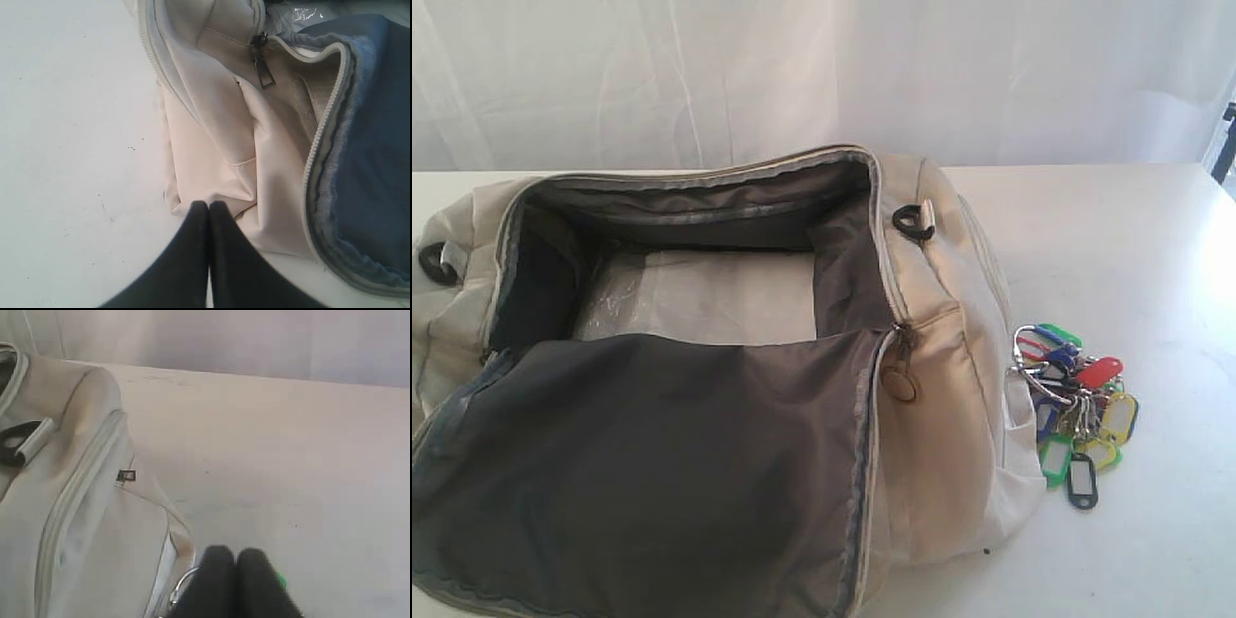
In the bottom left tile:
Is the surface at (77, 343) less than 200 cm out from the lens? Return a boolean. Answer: True
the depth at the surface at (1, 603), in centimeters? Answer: 27.3 cm.
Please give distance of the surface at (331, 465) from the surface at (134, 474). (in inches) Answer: 9.1 in.
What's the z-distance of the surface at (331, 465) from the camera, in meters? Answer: 0.598 m.
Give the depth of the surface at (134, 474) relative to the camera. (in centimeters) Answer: 50.9 cm.
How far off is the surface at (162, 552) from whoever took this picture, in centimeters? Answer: 46.5 cm.
